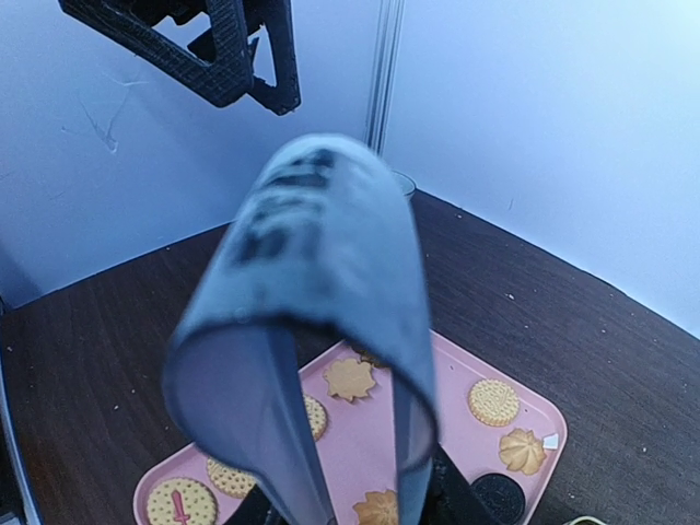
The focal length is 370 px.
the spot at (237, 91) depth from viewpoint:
0.108 m
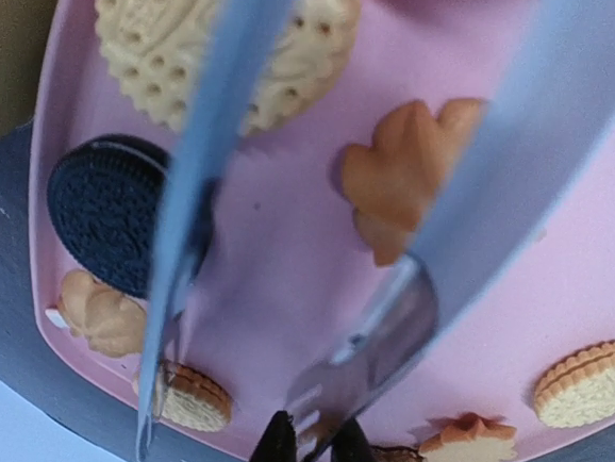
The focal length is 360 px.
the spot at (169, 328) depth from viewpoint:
0.112 m
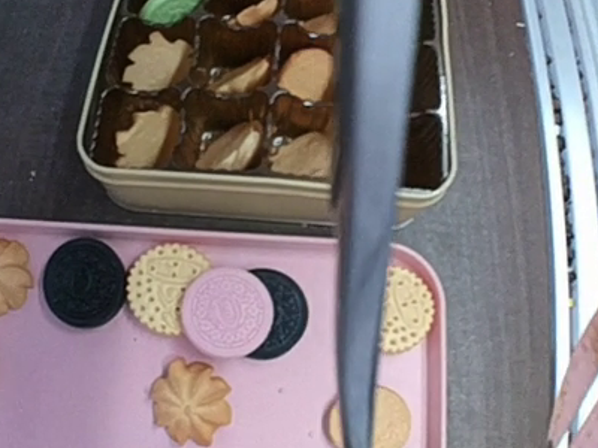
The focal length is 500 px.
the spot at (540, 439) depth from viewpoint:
0.257 m
